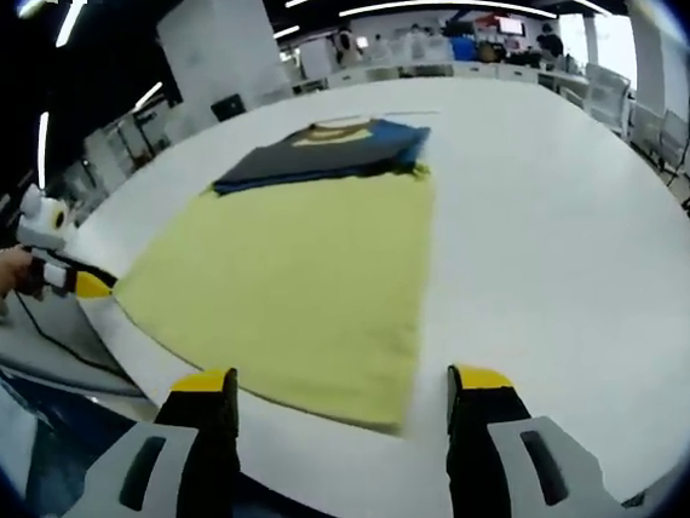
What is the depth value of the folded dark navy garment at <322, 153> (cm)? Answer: 35.4
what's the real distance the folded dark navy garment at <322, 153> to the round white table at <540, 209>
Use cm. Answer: 29.5
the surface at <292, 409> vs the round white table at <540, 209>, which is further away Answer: round white table at <540, 209>
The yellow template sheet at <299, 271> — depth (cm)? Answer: 19.0
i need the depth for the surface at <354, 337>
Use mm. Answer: 140
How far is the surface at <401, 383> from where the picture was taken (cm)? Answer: 11.4
